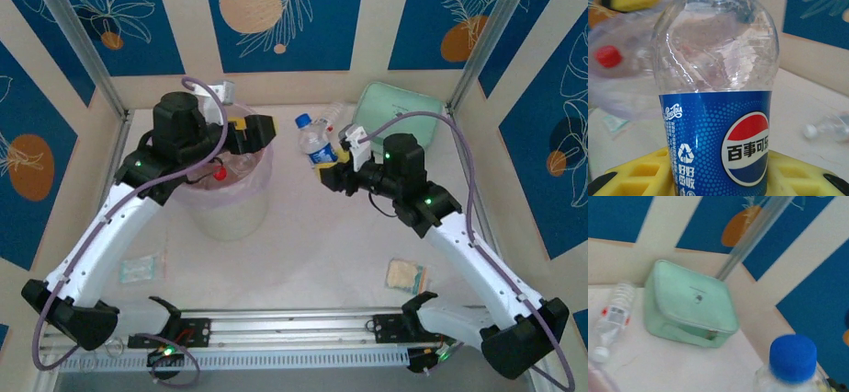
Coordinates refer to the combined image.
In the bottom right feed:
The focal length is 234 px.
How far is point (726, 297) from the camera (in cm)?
73.7
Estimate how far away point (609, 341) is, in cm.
47.7
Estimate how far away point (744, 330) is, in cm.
90.3
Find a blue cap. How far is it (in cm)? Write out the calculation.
Location: (792, 357)
Endpoints: (793, 334), (793, 383)
Apparent span = 383 - 334 = 49 px
Physical span: about 3.3 cm
Distance = focal length * physical span / apparent span = 234 * 3.3 / 49 = 15.8 cm
